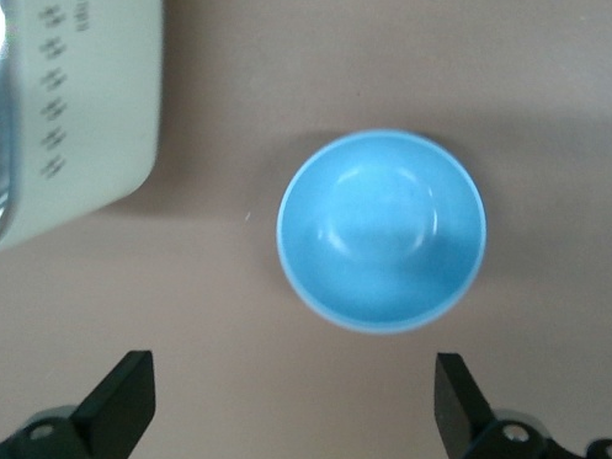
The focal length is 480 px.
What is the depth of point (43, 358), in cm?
40.2
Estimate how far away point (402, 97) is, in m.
0.34
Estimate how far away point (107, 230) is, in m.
0.38
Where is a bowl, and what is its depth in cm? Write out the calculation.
Pixel: (382, 225)
Edges: (277, 231), (485, 231)
Apparent span = 485 - 277 = 208 px
Physical span ≈ 13.8 cm
Depth = focal length * physical span / apparent span = 480 * 13.8 / 208 = 31.8 cm
